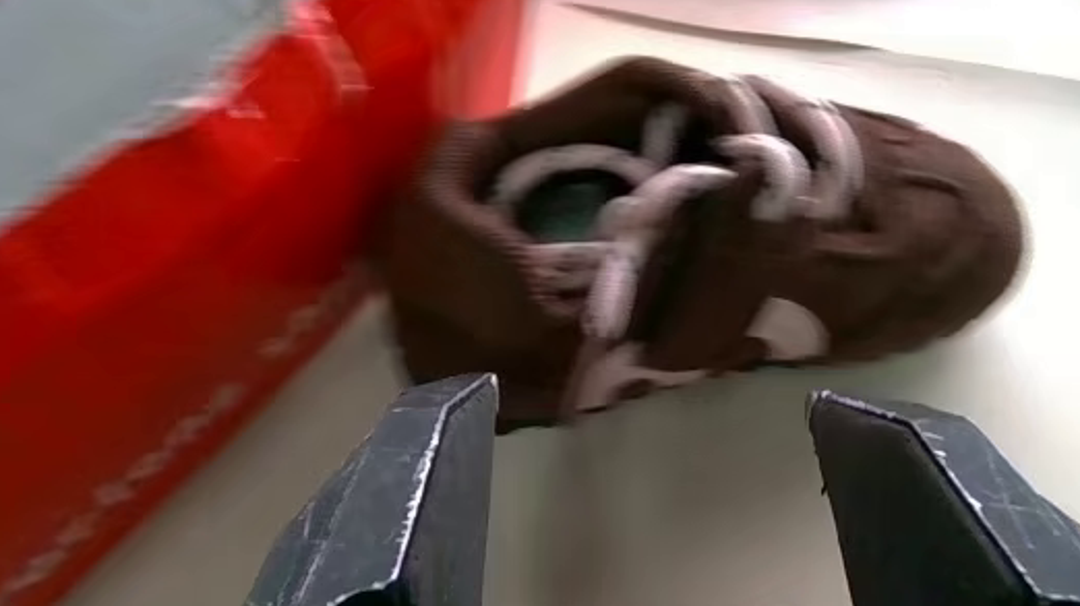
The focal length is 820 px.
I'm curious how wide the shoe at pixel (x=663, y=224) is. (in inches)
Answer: Around 2.3 inches, I'd say.
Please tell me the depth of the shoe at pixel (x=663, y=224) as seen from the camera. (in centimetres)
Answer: Close to 13.1 centimetres.
